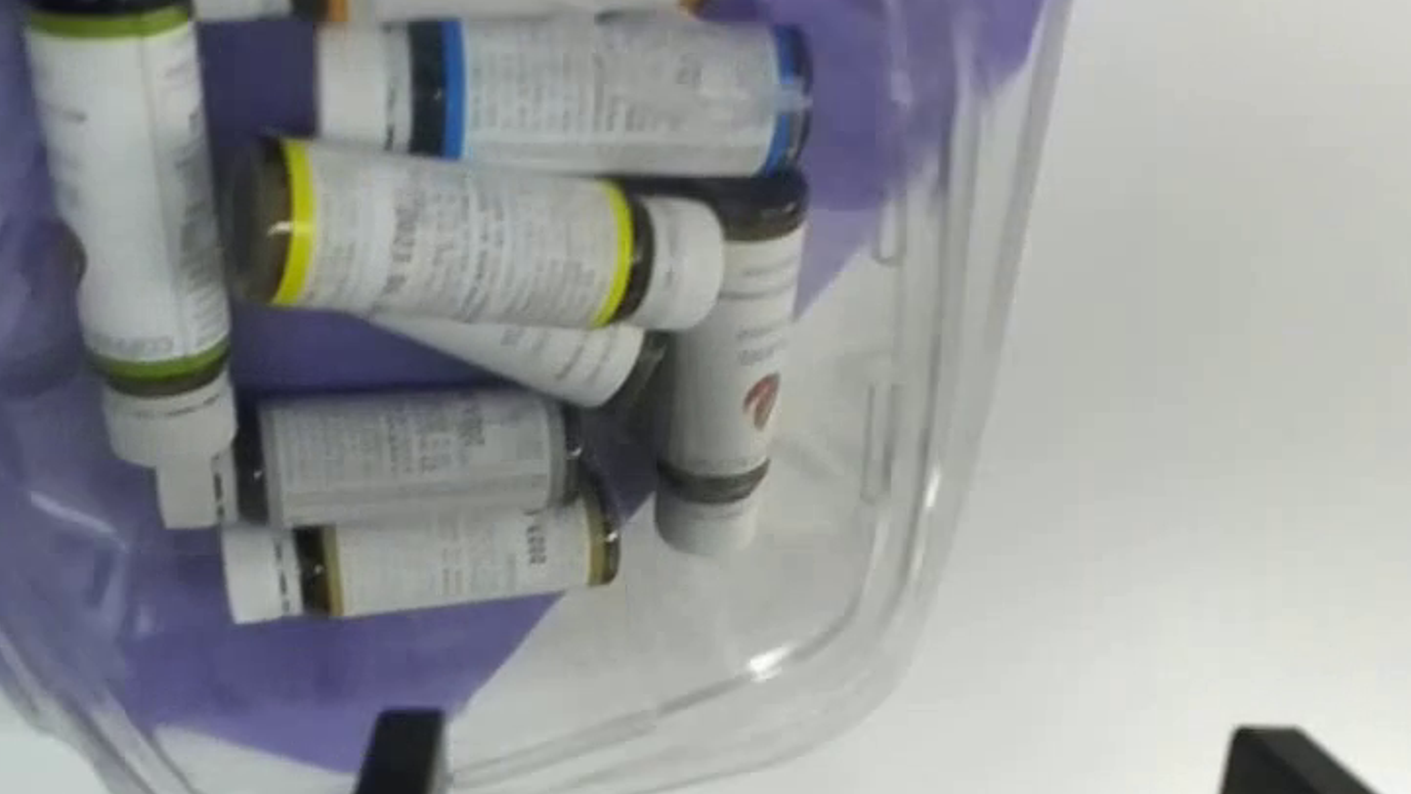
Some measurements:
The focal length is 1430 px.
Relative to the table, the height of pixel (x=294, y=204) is 49 millimetres.
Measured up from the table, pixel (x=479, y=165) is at 36 millimetres.
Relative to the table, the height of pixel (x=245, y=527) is 20 millimetres.
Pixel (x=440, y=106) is 29 millimetres above the table.
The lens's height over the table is 233 millimetres.
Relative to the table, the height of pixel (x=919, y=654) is 0 millimetres.
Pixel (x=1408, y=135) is 0 millimetres above the table.
